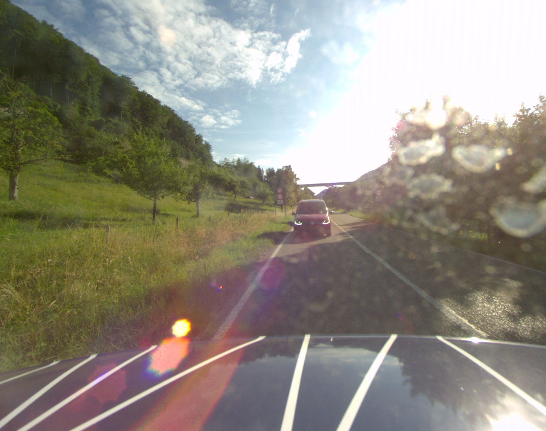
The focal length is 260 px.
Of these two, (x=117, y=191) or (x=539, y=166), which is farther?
(x=117, y=191)

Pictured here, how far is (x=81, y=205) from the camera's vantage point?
19974 mm

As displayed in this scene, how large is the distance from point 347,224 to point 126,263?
15.4 m

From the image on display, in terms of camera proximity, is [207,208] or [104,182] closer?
[207,208]

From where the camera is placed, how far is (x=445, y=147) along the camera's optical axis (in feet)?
44.6

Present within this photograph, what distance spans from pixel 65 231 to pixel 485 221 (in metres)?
16.9

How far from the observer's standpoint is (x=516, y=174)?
8697 mm

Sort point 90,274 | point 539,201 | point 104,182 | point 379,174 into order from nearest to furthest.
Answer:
point 90,274, point 539,201, point 104,182, point 379,174

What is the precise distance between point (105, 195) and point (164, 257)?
23.2 meters

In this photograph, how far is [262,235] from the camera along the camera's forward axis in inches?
505

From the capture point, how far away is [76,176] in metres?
36.5

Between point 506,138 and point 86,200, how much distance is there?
2784 centimetres

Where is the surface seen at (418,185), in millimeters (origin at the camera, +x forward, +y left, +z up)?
(13325, -8283, 1667)

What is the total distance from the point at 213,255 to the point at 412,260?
18.9ft

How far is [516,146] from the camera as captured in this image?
6575mm

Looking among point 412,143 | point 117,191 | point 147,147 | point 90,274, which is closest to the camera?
point 90,274

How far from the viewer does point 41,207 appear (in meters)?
16.1

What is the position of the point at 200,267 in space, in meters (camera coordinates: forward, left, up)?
(6.88, 1.76, -1.30)

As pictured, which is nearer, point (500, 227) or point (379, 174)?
point (500, 227)

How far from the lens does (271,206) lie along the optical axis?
183 ft

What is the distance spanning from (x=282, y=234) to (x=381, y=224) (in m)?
7.80

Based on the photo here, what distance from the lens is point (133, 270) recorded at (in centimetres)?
574

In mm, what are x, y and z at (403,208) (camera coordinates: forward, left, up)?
(16357, -9042, 471)
